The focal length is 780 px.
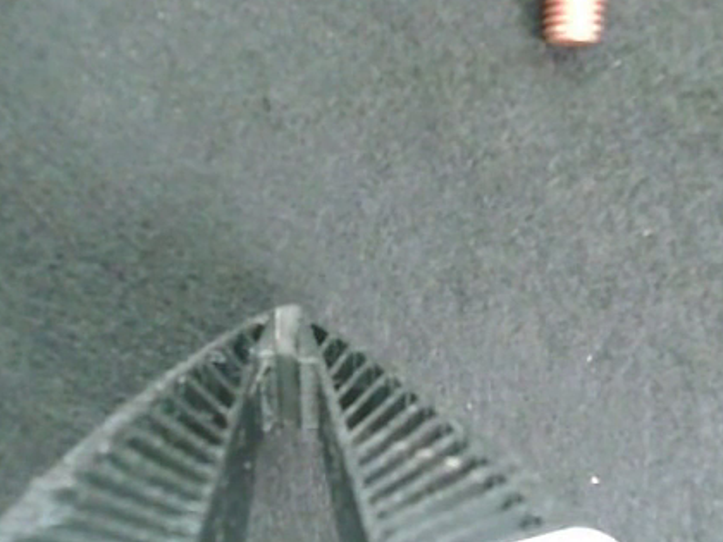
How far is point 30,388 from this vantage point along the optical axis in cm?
13.3

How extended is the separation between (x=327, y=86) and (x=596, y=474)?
0.08 metres

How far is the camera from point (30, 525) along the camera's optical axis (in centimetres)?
8.5

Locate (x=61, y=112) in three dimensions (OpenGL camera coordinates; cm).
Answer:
(-5.1, 2.7, -13.1)

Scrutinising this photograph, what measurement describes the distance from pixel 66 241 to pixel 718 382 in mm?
115

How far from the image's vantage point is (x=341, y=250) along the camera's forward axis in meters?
0.13

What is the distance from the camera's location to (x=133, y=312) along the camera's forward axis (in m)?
0.13

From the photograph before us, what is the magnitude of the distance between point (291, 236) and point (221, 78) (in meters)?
0.03

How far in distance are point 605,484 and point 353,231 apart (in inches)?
2.42

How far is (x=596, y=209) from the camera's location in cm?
13.6

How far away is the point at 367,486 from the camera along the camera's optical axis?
9.4 centimetres

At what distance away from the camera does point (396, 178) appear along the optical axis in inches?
5.29

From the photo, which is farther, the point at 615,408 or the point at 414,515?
the point at 615,408

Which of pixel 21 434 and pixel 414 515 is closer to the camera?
pixel 414 515

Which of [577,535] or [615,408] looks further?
[615,408]

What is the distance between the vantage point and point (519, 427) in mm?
137

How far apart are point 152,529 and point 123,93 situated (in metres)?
0.07

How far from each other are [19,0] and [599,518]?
0.434 ft

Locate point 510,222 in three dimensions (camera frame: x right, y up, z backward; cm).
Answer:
(2.6, 0.8, -13.6)

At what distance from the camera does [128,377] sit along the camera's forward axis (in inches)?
5.24

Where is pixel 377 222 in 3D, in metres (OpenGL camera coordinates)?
(0.003, 0.008, -0.135)
